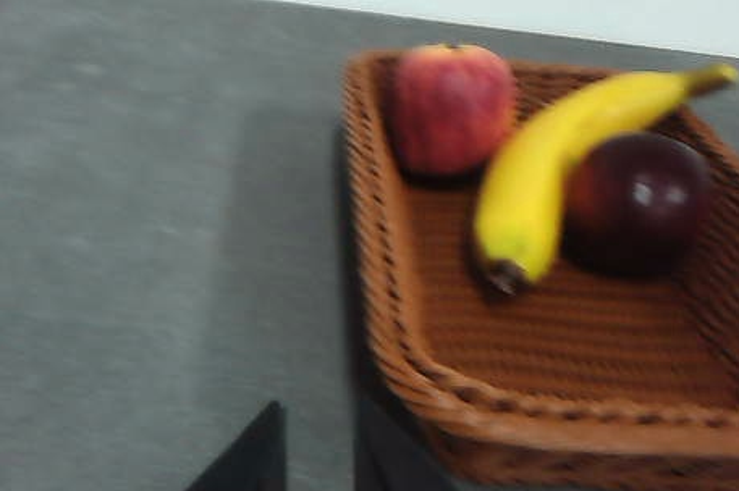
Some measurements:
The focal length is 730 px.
Prompt: For an arm entering from the left edge of the camera's view, which of the dark maroon fruit at (634,201) or the red apple is first in line?
Response: The red apple.

Prompt: From the camera's view, to catch the red apple before it topples sideways into the dark maroon fruit at (634,201), put the support on its right or left side?
Response: Right.

Prompt: Should the camera pan right to bring the banana to the centre of the shot?
Response: Yes.

Prompt: Looking from the bottom of the picture upward, is the red apple seen later than the dark maroon fruit at (634,201)?
Response: Yes.

